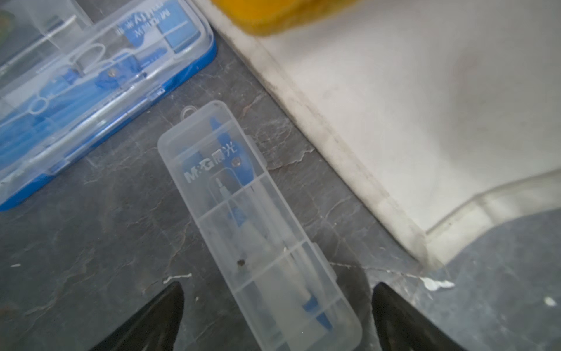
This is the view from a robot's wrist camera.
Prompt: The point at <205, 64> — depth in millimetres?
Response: About 122 mm from the camera.

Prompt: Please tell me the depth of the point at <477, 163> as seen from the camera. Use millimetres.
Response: Estimated at 87 mm.

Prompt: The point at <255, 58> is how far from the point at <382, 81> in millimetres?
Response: 72 mm or so.

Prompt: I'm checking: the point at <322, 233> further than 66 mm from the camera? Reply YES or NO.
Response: YES.

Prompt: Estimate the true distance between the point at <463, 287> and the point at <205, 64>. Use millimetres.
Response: Approximately 184 mm.

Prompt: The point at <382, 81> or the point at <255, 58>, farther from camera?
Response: The point at <255, 58> sits farther back.

